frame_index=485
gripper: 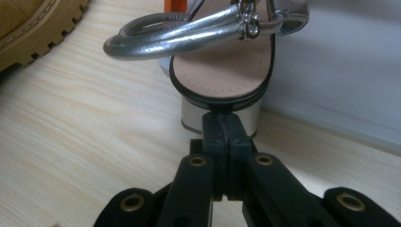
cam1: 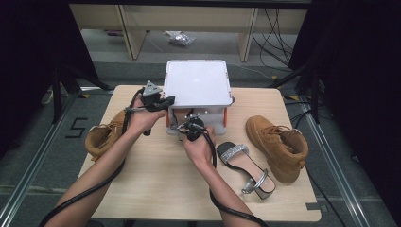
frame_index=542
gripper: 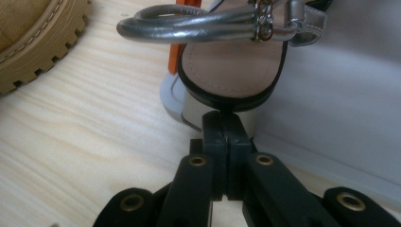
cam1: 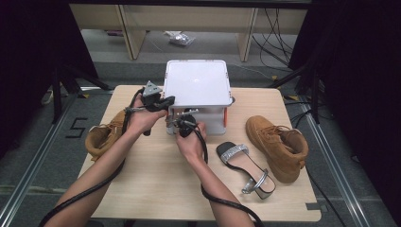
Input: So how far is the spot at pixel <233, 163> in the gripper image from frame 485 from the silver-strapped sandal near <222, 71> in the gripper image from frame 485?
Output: 4.3 cm
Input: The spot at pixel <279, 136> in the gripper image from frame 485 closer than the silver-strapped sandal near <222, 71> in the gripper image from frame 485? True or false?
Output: false
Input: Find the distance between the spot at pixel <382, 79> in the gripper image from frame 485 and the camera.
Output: 15.6 cm
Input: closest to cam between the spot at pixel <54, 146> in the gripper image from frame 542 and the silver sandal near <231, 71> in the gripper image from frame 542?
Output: the silver sandal near <231, 71> in the gripper image from frame 542
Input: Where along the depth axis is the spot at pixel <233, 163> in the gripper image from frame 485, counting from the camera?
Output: 7.7 cm
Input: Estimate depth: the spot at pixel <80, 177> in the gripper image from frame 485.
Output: 16.6 cm
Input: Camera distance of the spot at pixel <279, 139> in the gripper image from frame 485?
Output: 15.7 cm
